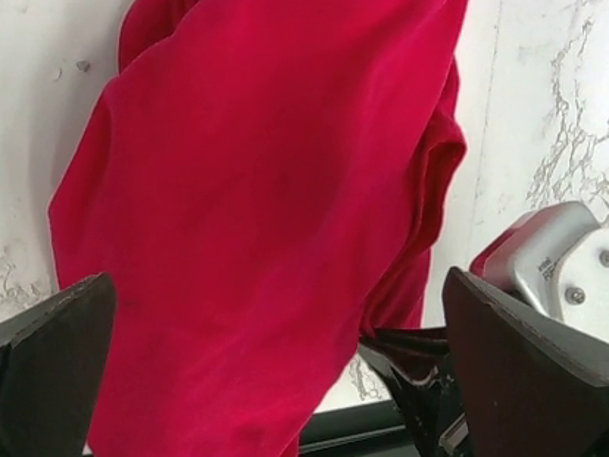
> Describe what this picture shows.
A rumpled red cloth lies on a worn white surface, with dark gripper fingers at the lower left and right and other robot hardware on the right.
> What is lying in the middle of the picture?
It is a loosely bunched piece of red fabric, possibly a garment.
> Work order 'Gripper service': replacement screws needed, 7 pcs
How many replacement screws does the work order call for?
The work order calls for 7 replacement screws.
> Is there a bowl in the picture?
No, there isn't.
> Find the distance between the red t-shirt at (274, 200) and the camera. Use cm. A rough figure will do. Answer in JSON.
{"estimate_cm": 24}
